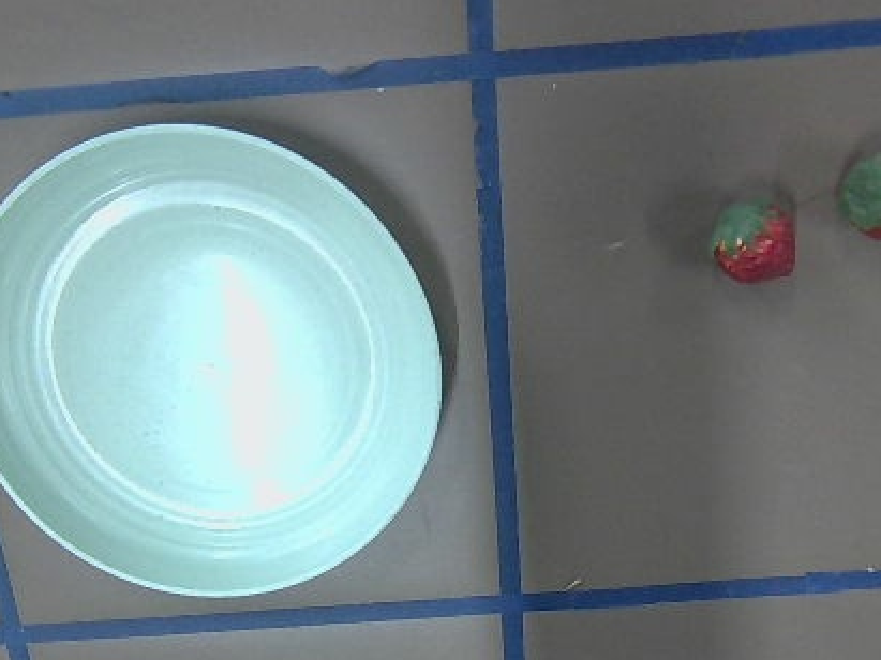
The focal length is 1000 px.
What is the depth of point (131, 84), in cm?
39.2
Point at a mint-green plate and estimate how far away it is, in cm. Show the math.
Position in the image: (202, 365)
Opposite edges: (198, 127), (198, 594)
Apparent size = 594 - 127 = 467 px
True size ~ 19.6 cm
Depth = focal length * true size / apparent size = 1000 * 19.6 / 467 = 42.0 cm
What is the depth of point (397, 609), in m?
0.472
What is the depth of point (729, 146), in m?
0.399
